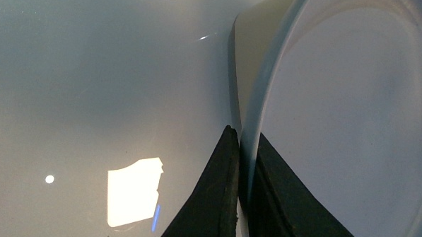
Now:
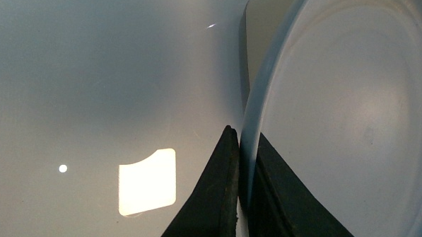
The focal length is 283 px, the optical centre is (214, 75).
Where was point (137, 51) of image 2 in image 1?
[127, 63]
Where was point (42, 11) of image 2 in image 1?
[34, 22]
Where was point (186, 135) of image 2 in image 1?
[175, 145]
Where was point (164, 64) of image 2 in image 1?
[154, 75]
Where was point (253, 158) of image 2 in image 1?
on the gripper
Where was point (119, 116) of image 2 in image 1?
[108, 126]
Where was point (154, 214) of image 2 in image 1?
[141, 224]
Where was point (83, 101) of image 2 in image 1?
[73, 112]
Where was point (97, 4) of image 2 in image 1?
[89, 16]
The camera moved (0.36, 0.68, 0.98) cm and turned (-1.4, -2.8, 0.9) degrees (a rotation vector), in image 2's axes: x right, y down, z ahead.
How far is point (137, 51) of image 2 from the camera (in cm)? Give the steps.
In image 1: (127, 63)
Lens distortion: small
With the camera's turn undone = (127, 63) rotated by (1.4, 2.8, -0.9) degrees = (142, 58)
Shift in y = 58 - 51 = 7 px, too small to triangulate
Depth by eye: about 35.7 cm
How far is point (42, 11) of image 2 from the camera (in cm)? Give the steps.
In image 1: (34, 22)
Lens distortion: small
With the camera's turn undone = (34, 22) rotated by (1.4, 2.8, -0.9) degrees = (51, 19)
Shift in x = 51 - 42 = 9 px, too small to triangulate
Depth by eye: about 30.8 cm
